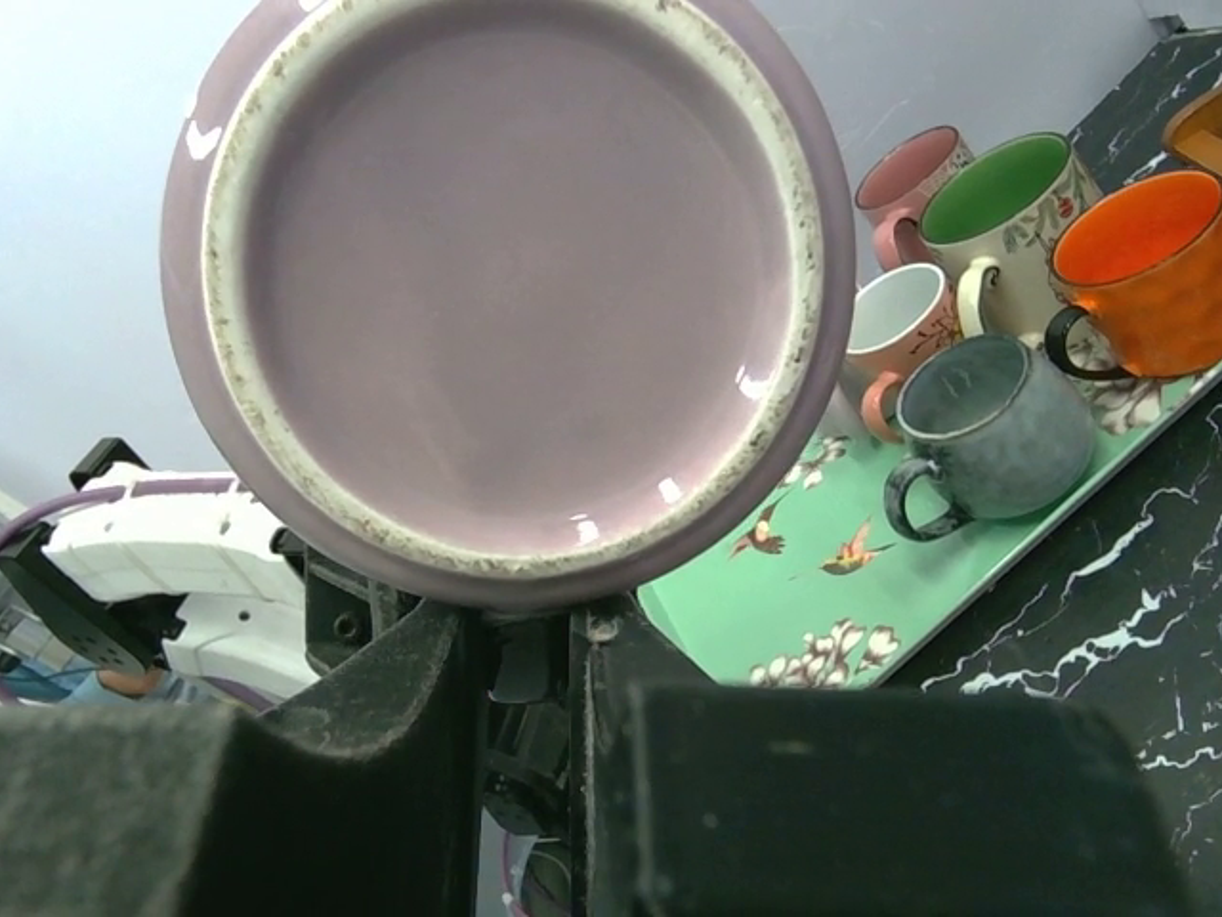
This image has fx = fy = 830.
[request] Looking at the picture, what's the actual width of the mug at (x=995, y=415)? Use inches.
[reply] 3.7 in
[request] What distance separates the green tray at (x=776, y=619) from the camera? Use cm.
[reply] 59.3 cm
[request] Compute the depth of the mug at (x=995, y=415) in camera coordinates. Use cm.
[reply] 44.1 cm
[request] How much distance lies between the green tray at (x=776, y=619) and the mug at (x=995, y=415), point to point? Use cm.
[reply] 22.0 cm
